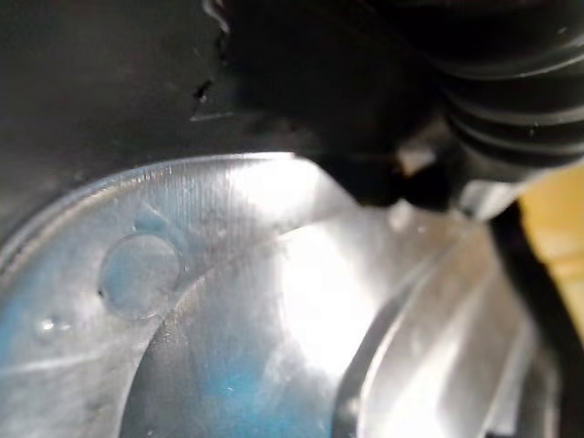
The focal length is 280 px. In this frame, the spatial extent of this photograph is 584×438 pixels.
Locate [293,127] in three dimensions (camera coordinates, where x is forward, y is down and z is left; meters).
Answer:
(0.086, -0.031, 0.002)

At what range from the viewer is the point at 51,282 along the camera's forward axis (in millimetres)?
67

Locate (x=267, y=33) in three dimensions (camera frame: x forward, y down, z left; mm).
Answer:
(60, -42, 7)

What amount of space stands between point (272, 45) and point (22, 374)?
9.4 cm

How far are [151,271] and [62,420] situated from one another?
4.0 cm

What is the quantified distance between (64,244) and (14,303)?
16mm

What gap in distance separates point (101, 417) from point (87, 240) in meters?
0.047

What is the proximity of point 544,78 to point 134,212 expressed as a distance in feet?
0.337

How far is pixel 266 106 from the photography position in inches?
3.07

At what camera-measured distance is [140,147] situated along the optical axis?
0.251 feet

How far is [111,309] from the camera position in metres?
0.077

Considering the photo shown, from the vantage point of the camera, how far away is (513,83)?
85 millimetres

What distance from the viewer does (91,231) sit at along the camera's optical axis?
0.071 m

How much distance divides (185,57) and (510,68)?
7.0cm

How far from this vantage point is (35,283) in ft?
0.213

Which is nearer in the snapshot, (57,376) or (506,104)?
(57,376)

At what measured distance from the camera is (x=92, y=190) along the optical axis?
7.0 centimetres

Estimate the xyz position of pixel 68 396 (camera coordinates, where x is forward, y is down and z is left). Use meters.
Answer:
(0.068, 0.042, 0.058)

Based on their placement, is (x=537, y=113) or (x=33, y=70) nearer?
(x=33, y=70)

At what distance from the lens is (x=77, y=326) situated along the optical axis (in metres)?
0.071
